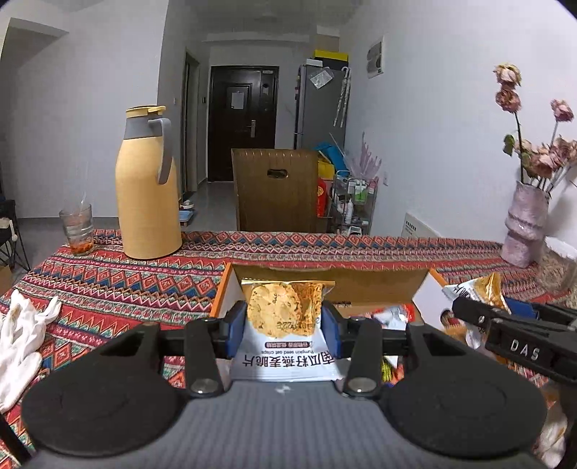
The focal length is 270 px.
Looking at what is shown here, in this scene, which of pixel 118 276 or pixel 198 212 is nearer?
pixel 118 276

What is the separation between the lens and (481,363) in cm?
5.6

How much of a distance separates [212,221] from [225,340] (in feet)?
9.398

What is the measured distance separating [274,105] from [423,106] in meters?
3.572

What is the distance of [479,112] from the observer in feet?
2.747

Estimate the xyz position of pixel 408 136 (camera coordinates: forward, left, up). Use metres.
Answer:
(1.508, -0.793, 0.667)

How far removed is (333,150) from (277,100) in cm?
235.6

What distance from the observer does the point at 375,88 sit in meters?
1.945

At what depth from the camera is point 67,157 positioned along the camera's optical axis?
2.221m

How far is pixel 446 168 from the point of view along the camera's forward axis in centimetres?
114.8

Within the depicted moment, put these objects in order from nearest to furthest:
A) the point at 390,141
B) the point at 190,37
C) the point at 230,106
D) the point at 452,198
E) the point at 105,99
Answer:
the point at 452,198 < the point at 390,141 < the point at 105,99 < the point at 190,37 < the point at 230,106

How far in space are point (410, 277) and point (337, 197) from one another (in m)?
1.810

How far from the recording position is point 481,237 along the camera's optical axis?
35.68 inches

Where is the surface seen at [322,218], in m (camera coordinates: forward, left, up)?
(1.960, -0.275, 0.169)

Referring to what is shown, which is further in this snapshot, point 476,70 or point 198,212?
point 198,212

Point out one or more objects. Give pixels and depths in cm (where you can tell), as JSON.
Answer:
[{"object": "wooden chair", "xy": [275, 191], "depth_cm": 115.7}, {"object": "yellow thermos jug", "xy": [145, 191], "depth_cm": 46.2}, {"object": "glass", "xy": [77, 229]}, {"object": "patterned tablecloth", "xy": [108, 281], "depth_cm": 41.9}, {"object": "white cloth", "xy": [21, 331]}, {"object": "white oat-crisp packet", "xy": [283, 331], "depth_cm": 12.9}]

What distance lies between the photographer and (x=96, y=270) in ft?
1.465

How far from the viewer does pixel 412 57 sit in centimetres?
130.3
